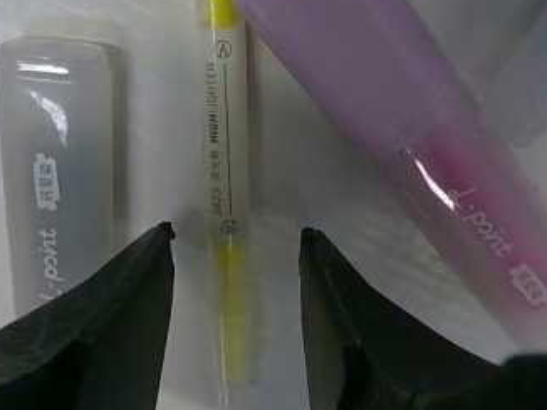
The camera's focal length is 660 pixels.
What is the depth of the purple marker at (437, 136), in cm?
13.0
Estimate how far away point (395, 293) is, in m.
0.16
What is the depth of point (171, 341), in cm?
17.0
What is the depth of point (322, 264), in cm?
11.8
